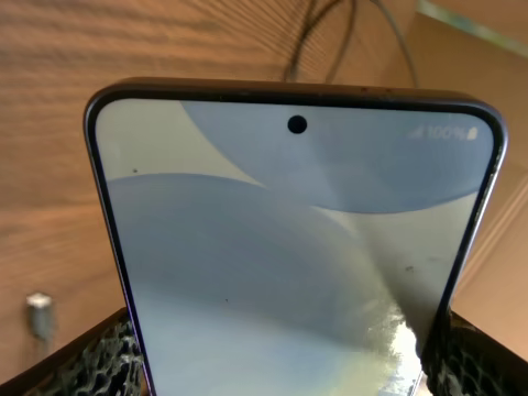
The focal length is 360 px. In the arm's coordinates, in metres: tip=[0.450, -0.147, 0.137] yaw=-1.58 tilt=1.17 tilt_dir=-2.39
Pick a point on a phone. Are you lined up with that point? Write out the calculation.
Phone: at (294, 193)
Spot straight below the gripper: (287, 325)
Error right in the picture ≈ 0.020 m
Error up in the picture ≈ 0.035 m
Picture right, in the arm's axes = (cos(yaw), sin(yaw)) = (cos(-1.58), sin(-1.58)) = (-0.009, -1.000)
Picture up, in the arm's axes = (-sin(yaw), cos(yaw)) = (1.000, -0.009)
Move = error right × picture right + error up × picture up = 0.020 × (-0.009, -1.000) + 0.035 × (1.000, -0.009) = (0.035, -0.020) m
Goal = tip + move = (0.450, -0.147) + (0.035, -0.020) = (0.485, -0.167) m
Length of the move = √(0.035² + (-0.020)²) = 0.040 m
Lined up (within 0.02 m)? 0.040 ≥ 0.02, so no
